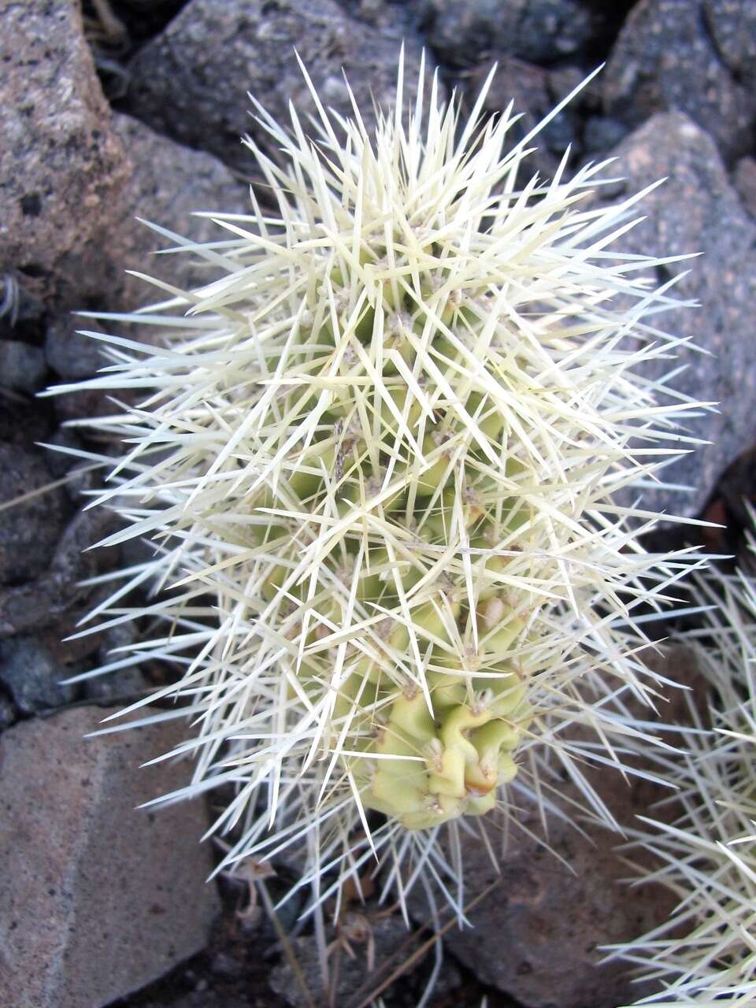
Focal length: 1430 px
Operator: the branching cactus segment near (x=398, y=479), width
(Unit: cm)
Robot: 6.5cm
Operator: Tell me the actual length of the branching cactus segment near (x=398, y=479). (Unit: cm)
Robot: 9.4cm
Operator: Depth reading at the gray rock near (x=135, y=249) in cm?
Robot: 21.0cm
